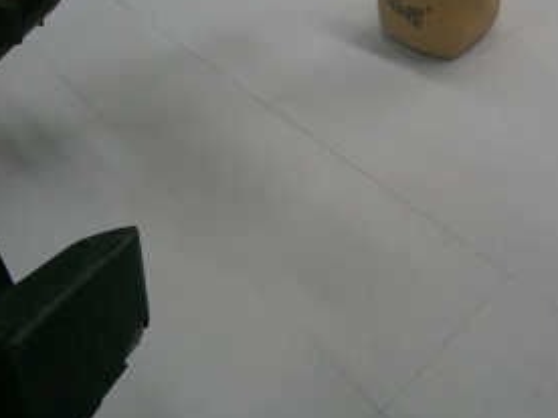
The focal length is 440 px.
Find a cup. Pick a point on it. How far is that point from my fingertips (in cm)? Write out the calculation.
Where the fingertips would meet: pixel (355, 253), depth ~ 11.2 cm
Cup: pixel (439, 13), depth ~ 27.8 cm
Forward = object depth - fingertip depth = 27.8 - 11.2 = 16.6 cm
Right of the fingertips ~ 6.8 cm
Down from the fingertips ~ -14.1 cm
Total distance = sqrt(forward**2 + right**2 + down**2) = sqrt(16.6**2 + 6.8**2 + (-14.1)**2) = 22.8 cm
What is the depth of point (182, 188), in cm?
29.0
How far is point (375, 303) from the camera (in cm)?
22.2
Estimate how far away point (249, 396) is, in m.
0.208
